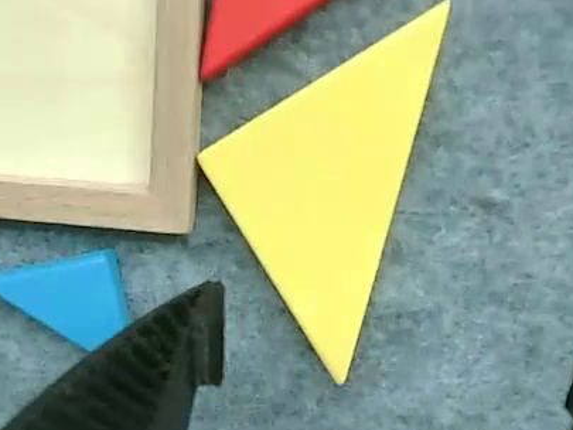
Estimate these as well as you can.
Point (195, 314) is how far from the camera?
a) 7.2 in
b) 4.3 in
b)
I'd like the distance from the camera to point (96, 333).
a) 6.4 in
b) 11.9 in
a)
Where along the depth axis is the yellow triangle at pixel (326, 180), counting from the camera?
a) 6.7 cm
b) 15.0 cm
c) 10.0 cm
b)
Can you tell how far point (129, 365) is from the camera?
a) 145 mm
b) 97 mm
b)
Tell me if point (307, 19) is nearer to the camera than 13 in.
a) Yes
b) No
a)
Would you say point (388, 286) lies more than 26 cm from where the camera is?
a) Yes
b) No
b)
